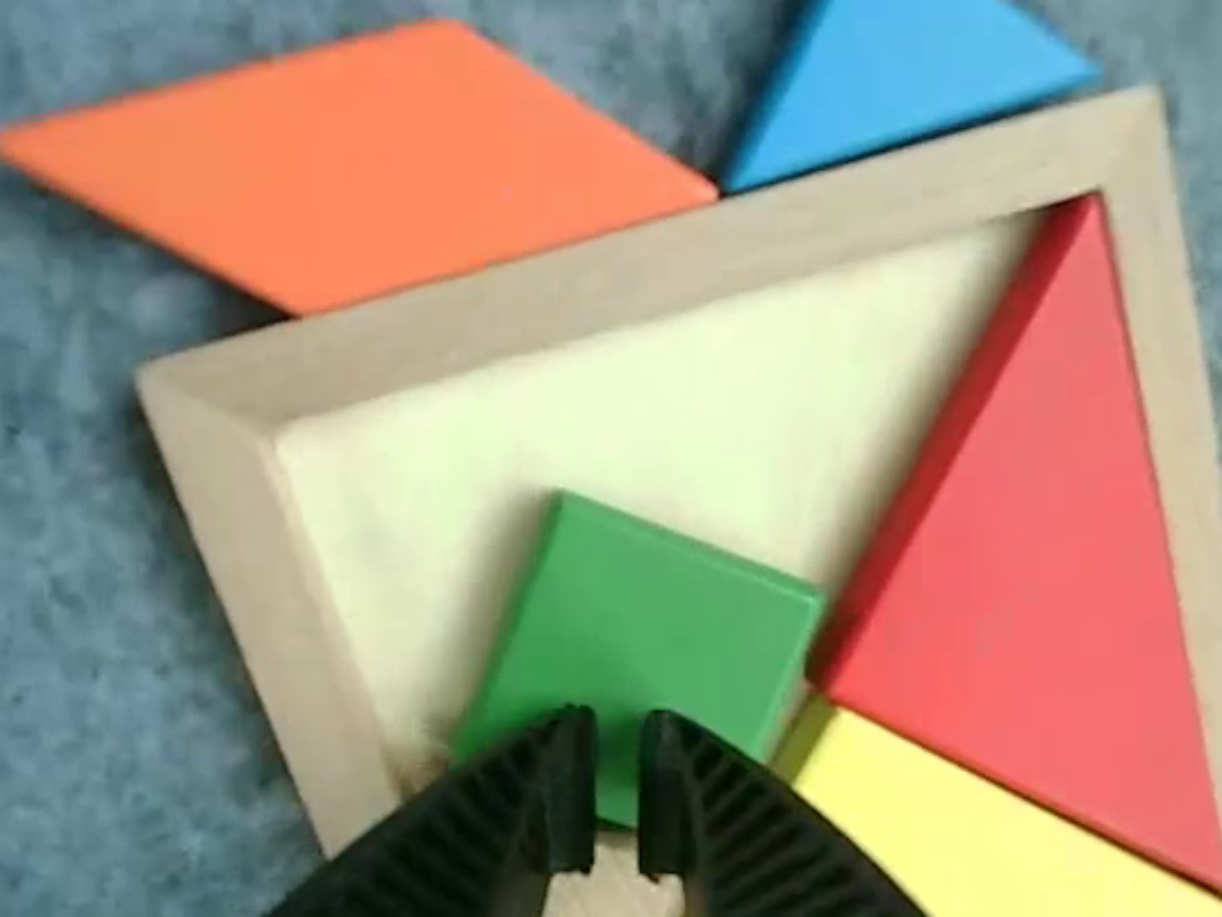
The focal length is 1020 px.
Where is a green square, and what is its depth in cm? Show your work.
Pixel: (645, 635)
Opposite edges: (501, 624), (782, 731)
Size in pixels = sqrt((782 - 501)^2 + (731 - 624)^2) = 301 px
Real size: about 3.7 cm
Depth = focal length * real size / size in pixels = 1020 * 3.7 / 301 = 12.5 cm
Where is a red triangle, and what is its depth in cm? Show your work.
Pixel: (1038, 592)
Opposite edges: (843, 602), (1165, 542)
Size in pixels = sqrt((1165 - 843)^2 + (602 - 542)^2) = 328 px
Real size: about 4.2 cm
Depth = focal length * real size / size in pixels = 1020 * 4.2 / 328 = 13.1 cm
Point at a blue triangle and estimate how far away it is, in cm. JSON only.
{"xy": [902, 55], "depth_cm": 11.6}
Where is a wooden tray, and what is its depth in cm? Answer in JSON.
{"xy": [221, 499], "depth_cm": 11.1}
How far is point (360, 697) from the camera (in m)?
0.12
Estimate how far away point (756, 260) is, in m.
0.12
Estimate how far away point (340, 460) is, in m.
0.12
